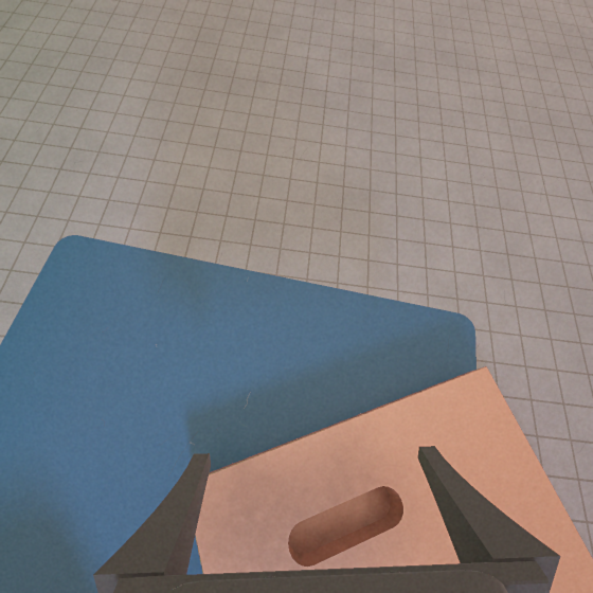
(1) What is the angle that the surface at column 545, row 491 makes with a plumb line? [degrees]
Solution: 90
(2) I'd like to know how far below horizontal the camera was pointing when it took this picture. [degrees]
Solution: 67
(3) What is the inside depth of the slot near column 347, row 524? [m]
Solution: 0.020
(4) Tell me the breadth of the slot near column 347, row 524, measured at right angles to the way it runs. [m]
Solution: 0.019
